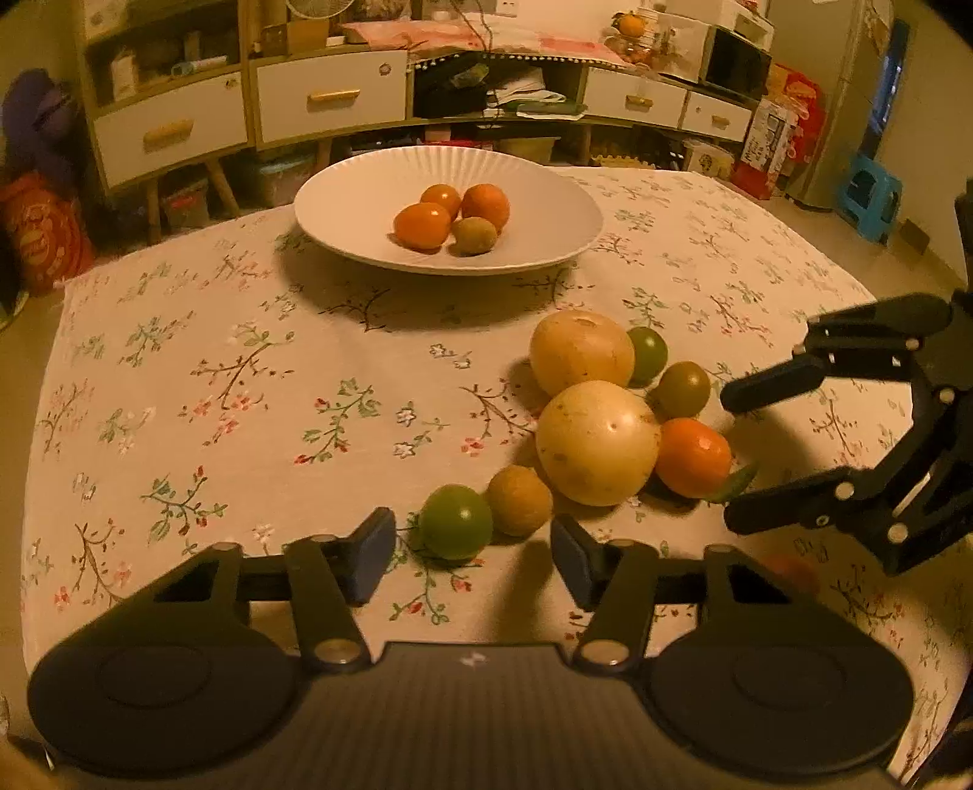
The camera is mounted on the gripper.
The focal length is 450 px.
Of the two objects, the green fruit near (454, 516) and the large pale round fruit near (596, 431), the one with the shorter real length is the green fruit.
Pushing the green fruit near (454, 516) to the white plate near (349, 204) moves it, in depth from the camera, farther
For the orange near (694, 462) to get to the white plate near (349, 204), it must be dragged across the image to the left.
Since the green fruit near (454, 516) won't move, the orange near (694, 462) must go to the left in the image to meet it.
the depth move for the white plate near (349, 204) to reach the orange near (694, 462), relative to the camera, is closer
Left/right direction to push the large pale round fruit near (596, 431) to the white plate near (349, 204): left.
